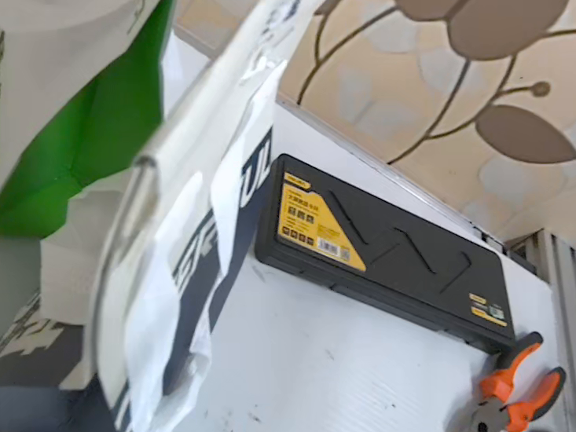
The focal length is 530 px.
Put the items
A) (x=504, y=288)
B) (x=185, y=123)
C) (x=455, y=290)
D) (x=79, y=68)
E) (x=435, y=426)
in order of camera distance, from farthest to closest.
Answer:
(x=504, y=288)
(x=455, y=290)
(x=435, y=426)
(x=79, y=68)
(x=185, y=123)

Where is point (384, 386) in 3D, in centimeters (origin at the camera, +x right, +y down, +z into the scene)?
(7.2, 11.8, 41.4)

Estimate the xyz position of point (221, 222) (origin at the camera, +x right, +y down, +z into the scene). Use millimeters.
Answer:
(-24, 1, 188)

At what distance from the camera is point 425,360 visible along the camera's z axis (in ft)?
1.46

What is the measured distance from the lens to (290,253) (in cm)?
39.6

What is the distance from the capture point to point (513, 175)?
1.941 ft

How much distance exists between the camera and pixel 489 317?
18.45 inches

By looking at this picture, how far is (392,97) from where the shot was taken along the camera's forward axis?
55.5 centimetres

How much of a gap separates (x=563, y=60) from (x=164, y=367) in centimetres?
46.5

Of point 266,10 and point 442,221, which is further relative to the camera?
point 442,221

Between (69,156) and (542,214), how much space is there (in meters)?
0.53

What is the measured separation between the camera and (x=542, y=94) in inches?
20.24

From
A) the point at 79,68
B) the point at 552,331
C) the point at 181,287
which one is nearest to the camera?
the point at 181,287

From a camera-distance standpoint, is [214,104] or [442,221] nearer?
[214,104]

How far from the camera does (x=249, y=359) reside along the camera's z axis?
1.204 feet

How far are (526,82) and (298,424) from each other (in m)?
0.37

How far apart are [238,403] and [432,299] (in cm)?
18.4

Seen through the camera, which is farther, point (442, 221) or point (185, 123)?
point (442, 221)

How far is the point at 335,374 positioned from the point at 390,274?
0.286ft

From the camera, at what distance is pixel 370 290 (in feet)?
1.39

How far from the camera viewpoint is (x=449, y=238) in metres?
0.49

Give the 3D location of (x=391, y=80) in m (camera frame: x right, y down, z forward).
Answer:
(0.107, -0.134, 0.543)

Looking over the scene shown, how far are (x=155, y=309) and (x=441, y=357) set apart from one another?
35.9 centimetres
